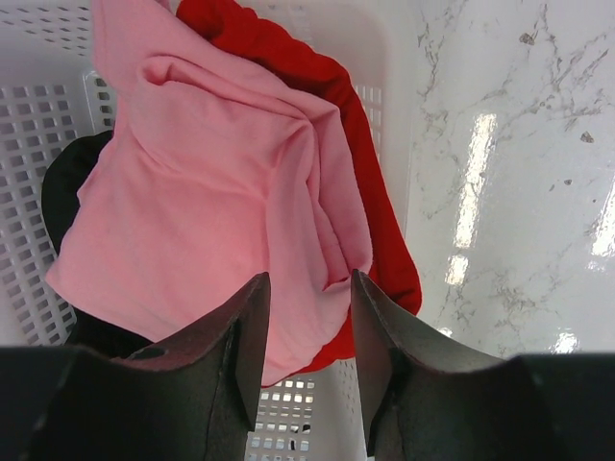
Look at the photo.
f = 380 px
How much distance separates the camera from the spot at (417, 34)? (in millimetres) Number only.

253

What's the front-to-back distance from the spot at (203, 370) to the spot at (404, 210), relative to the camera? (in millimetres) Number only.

128

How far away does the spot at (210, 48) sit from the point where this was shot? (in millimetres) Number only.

161

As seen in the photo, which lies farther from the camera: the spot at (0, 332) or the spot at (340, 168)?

spot at (0, 332)

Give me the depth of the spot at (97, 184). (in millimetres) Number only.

229

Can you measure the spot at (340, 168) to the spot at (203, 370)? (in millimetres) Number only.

144

